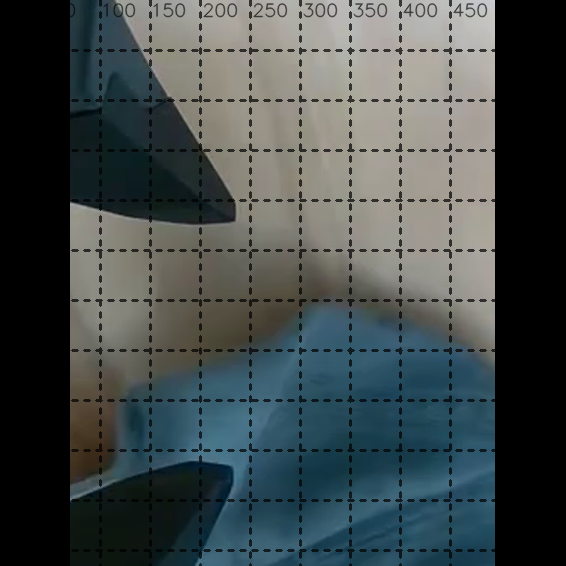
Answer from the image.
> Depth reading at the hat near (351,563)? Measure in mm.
173 millimetres
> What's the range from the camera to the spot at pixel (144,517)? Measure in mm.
84 millimetres
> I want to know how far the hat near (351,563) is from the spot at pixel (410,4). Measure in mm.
172 millimetres
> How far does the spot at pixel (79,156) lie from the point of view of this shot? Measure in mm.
71 millimetres
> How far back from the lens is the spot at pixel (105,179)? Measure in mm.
80 millimetres
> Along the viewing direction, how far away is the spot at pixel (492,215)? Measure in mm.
160 millimetres
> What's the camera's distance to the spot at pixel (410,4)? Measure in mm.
144 millimetres
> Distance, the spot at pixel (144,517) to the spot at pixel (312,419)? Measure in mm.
86 millimetres
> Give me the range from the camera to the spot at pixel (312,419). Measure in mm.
164 millimetres
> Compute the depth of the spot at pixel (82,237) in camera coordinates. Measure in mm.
157 millimetres
